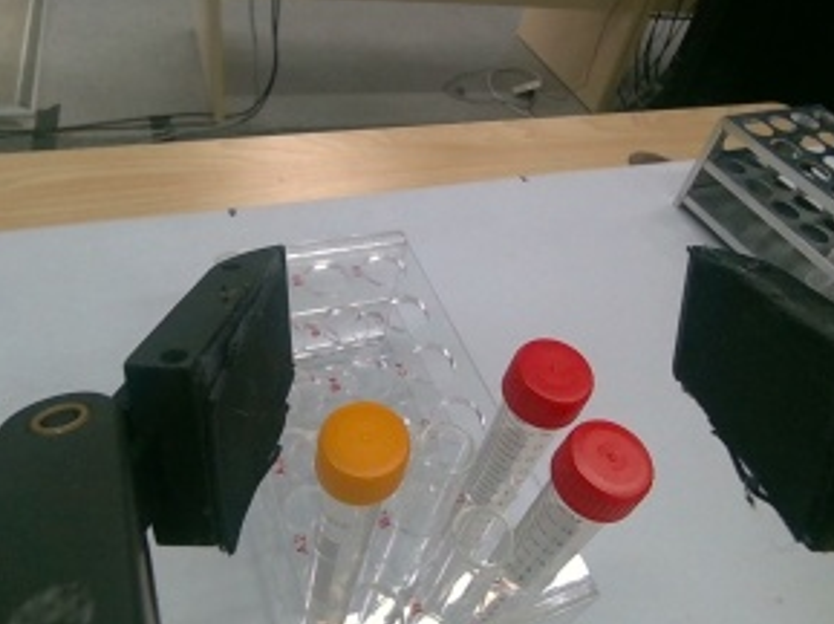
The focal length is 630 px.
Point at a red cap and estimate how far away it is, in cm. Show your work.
Location: (601, 472)
Edges: (567, 504), (635, 437)
Size in pixels = √((635 − 567)² + (504 − 437)²) = 95 px
Actual size ≈ 2.2 cm
Distance = focal length × actual size ÷ size in pixels = 630 × 2.2 ÷ 95 = 14.6 cm
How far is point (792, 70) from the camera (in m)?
1.302
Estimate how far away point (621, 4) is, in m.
1.704
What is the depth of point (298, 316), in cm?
22.8
